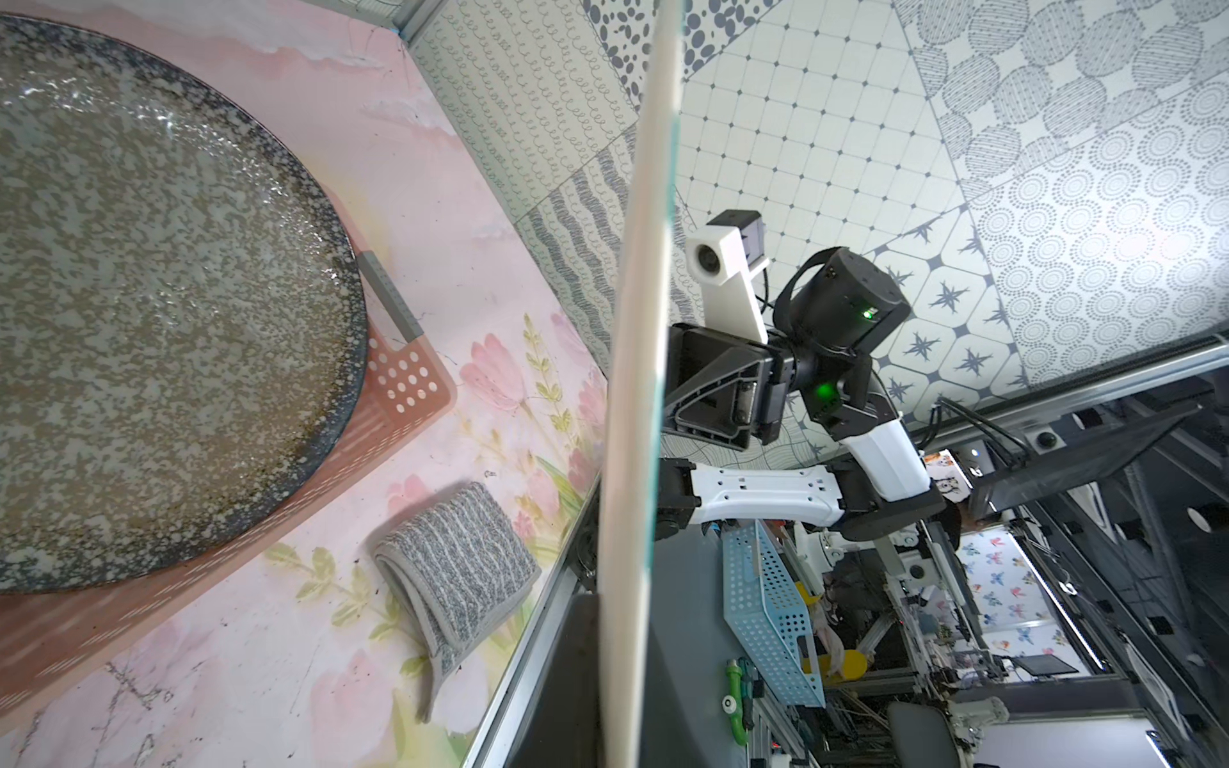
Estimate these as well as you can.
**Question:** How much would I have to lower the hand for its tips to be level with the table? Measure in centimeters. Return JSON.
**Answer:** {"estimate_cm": 31.2}

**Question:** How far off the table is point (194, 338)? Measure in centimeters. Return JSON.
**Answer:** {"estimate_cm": 5.1}

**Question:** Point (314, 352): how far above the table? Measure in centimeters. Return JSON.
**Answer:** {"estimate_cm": 3.7}

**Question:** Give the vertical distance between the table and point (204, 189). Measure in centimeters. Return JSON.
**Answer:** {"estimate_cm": 8.9}

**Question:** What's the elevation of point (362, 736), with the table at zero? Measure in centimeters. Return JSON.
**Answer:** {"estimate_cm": 0.0}

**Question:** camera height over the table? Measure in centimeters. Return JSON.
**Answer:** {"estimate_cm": 37.6}

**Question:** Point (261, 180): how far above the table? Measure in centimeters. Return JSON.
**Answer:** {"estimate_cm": 9.4}

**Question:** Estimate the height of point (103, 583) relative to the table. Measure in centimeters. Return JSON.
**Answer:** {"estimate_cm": 1.7}

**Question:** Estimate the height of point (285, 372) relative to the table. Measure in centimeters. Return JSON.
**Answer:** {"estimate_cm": 3.4}

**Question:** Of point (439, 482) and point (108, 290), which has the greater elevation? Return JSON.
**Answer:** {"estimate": "point (108, 290)"}

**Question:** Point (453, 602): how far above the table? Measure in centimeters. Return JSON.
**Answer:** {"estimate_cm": 3.9}

